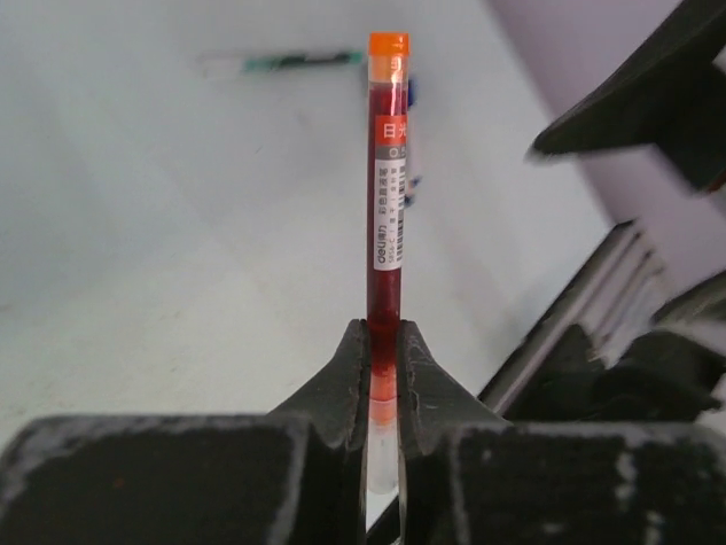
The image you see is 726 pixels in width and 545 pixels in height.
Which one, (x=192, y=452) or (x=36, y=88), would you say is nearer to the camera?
(x=192, y=452)

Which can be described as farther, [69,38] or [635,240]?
[635,240]

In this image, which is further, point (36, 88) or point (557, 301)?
point (557, 301)

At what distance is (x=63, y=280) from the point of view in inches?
11.07

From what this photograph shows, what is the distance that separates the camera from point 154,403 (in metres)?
0.290

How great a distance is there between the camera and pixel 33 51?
0.301 meters

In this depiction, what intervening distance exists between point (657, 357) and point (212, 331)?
315 mm

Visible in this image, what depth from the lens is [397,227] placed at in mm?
131

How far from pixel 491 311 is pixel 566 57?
0.347m

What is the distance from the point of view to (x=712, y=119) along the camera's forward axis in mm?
209

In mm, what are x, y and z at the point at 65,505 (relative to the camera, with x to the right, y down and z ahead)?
(-19, 15, 33)

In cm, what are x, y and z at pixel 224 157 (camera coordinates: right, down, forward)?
(-9.6, -8.0, 34.8)

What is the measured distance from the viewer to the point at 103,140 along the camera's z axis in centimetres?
31.0

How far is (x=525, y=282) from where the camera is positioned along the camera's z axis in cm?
48.9

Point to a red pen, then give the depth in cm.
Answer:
[385, 216], 12.8 cm

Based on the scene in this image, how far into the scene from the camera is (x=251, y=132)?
365mm

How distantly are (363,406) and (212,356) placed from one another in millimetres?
243

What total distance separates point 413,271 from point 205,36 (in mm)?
237
